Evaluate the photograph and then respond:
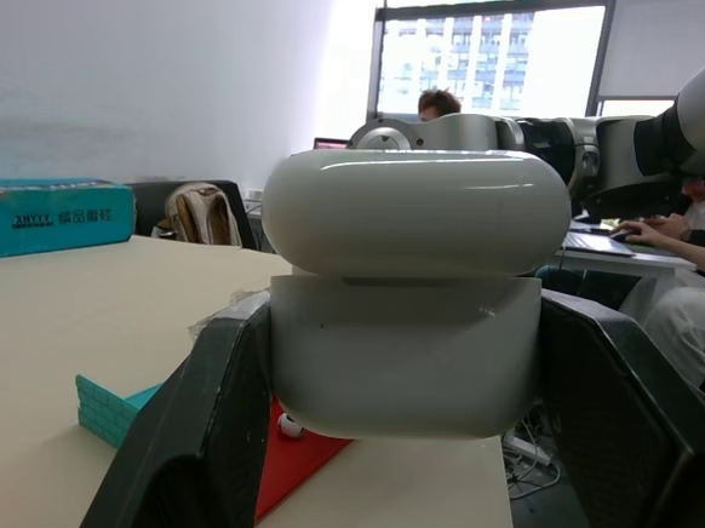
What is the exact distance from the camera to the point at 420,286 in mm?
84

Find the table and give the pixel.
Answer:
(143,309)

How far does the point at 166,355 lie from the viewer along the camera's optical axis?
1.345 feet

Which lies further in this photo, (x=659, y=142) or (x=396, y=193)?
(x=659, y=142)

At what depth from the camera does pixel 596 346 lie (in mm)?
70

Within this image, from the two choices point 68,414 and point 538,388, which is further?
point 68,414

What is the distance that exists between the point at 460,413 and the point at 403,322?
18 millimetres

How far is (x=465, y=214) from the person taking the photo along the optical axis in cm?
7.4

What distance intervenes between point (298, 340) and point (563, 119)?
11.64 inches

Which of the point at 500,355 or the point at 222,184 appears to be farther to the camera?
the point at 222,184

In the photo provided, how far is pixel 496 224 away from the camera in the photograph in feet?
0.245

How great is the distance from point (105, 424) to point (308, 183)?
281mm

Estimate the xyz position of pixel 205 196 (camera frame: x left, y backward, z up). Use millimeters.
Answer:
(313, -1014, 142)

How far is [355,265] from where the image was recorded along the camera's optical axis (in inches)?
3.09

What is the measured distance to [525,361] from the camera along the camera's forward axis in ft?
0.275

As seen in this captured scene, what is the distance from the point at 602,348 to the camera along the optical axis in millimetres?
69

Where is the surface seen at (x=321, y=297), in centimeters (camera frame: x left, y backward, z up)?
(0.6, -8.7, -0.6)

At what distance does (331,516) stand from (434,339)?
0.671 feet
